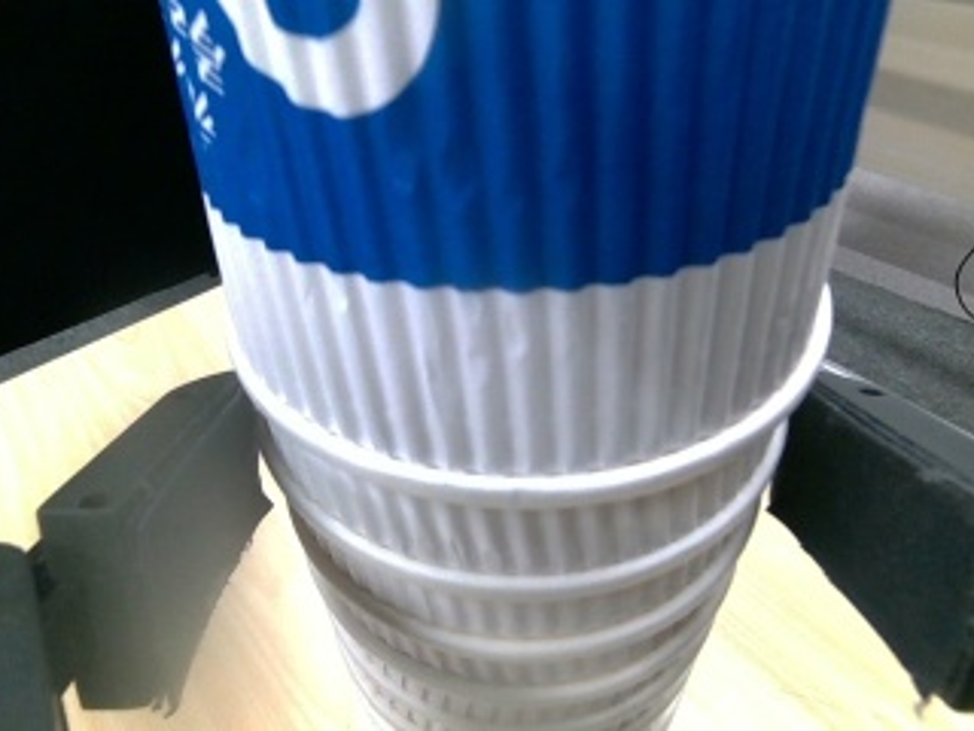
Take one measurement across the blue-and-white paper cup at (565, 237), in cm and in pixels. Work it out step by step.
Physical size ≈ 5.3 cm
Edge pixels: (214, 237), (832, 237)
Size in pixels = 832 − 214 = 618 px
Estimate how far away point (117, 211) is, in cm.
86.9
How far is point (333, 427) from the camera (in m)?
0.061
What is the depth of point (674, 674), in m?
0.088
